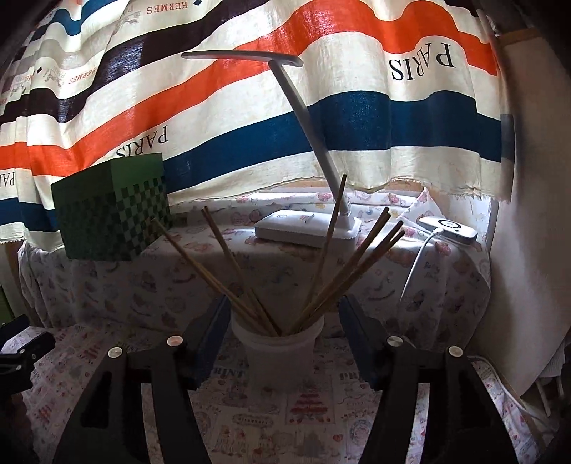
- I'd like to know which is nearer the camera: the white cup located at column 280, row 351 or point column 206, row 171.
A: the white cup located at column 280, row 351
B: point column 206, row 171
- A: the white cup located at column 280, row 351
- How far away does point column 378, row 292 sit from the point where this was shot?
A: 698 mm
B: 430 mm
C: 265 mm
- C: 265 mm
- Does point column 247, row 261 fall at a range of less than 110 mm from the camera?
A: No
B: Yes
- A: No
